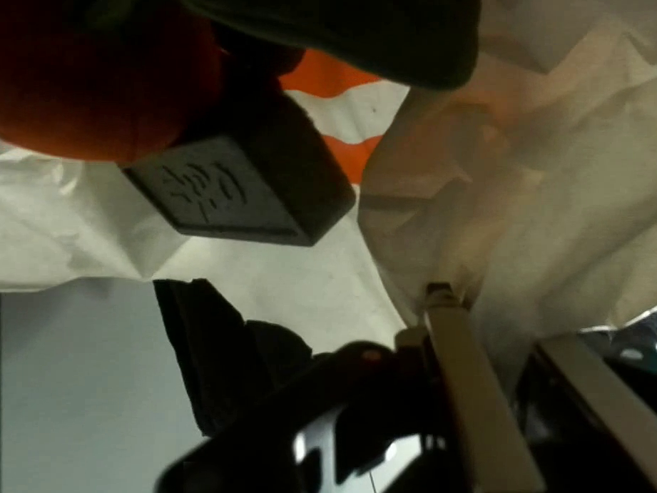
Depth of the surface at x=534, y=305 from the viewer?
12.7 cm
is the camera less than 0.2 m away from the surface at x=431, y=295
yes
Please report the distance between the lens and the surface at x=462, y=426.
8.5 cm
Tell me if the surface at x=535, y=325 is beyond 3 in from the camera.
yes
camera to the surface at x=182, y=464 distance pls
8.4 cm
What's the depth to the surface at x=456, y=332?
11.8 cm
